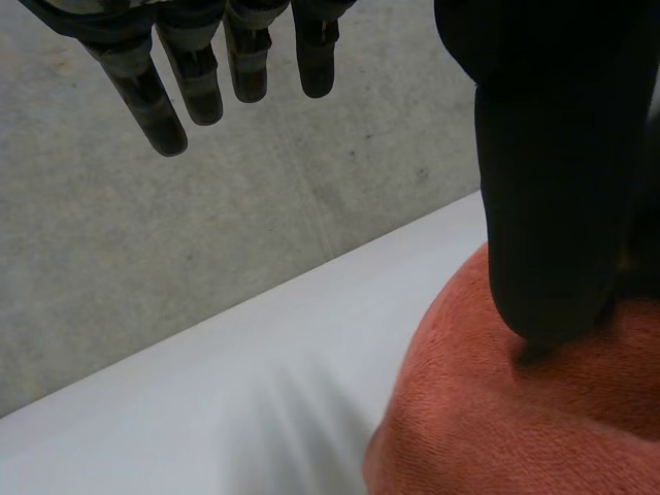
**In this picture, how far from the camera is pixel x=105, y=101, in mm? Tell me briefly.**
Pixel x=105, y=101 appears at a camera distance of 552 mm.

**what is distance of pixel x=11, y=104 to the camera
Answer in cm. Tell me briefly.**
Looking through the camera, pixel x=11, y=104 is about 52 cm away.

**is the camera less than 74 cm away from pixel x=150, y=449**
yes

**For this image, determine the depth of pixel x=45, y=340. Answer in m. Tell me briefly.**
In camera coordinates, pixel x=45, y=340 has a depth of 0.57 m.

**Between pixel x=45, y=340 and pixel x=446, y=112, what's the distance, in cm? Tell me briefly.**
The real-world distance between pixel x=45, y=340 and pixel x=446, y=112 is approximately 73 cm.

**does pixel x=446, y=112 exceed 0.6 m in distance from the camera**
yes

